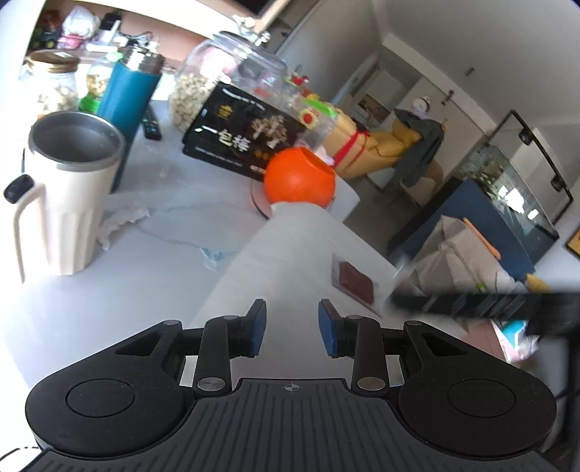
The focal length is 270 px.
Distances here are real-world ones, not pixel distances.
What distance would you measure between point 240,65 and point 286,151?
229 mm

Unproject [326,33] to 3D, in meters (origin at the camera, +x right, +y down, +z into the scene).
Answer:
(0.452, -2.579, 2.659)

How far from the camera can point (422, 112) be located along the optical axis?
4.37m

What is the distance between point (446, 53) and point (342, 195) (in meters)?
4.31

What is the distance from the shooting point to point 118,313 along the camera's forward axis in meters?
0.22

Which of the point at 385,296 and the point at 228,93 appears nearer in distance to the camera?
the point at 385,296

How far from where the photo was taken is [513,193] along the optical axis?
1.54 m

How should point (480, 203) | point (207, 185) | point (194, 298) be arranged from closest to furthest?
point (194, 298), point (207, 185), point (480, 203)

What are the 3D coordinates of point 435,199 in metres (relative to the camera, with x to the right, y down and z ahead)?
(1.122, -0.315, 1.866)

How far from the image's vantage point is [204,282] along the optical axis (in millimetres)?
315

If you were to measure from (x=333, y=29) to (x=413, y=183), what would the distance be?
248.0 centimetres

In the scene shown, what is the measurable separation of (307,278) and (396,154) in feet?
5.59

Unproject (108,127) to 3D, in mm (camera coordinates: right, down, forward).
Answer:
(-157, -97, 182)

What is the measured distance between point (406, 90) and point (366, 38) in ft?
5.33

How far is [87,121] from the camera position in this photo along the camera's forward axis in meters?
0.17

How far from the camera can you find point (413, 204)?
3078mm

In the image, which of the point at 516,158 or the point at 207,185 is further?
the point at 516,158

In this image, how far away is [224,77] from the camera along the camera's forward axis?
0.49m

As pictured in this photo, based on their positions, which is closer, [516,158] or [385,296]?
[385,296]

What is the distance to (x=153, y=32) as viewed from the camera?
1174 mm

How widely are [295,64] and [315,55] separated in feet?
1.30

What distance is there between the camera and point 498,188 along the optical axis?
61.78 inches

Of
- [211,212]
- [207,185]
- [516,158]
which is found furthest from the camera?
[516,158]
